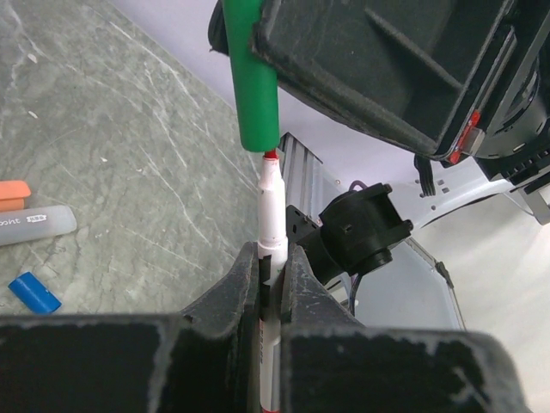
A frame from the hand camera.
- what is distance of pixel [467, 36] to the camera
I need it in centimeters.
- 12.1 centimeters.
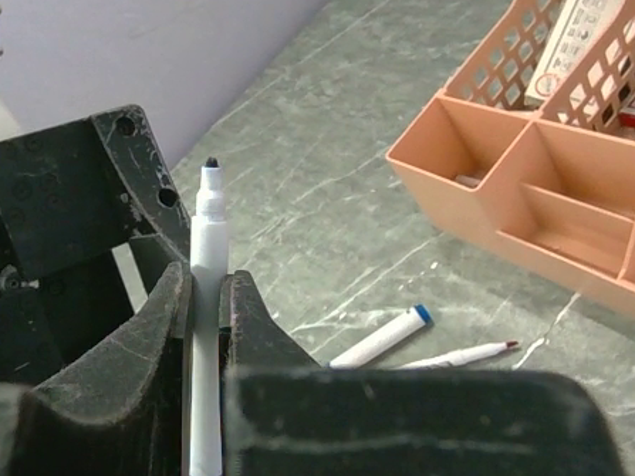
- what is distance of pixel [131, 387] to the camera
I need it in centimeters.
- 7.6 centimeters.
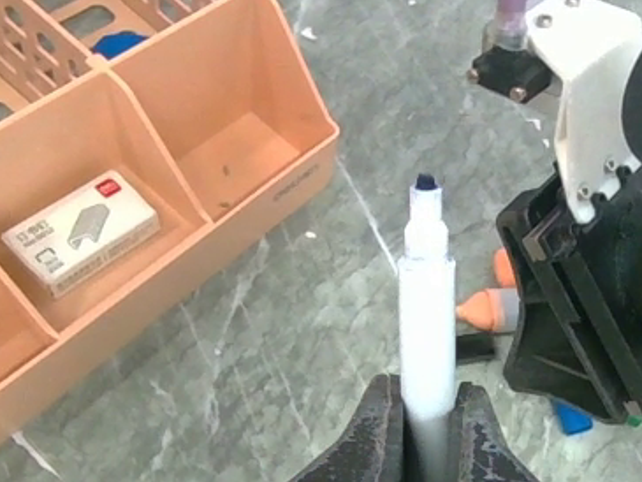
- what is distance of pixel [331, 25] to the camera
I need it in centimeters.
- 48.4 centimeters.
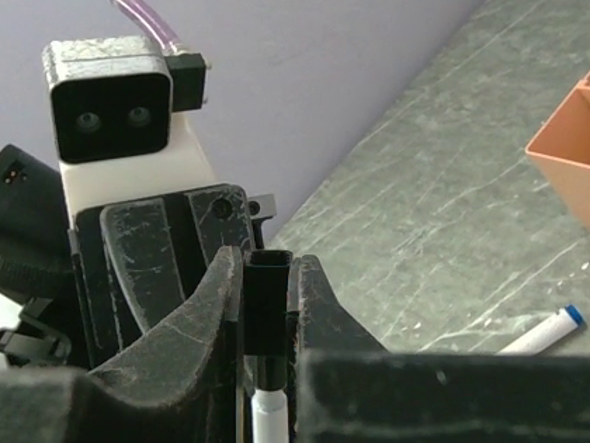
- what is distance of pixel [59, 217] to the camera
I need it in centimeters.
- 28.4 centimeters.
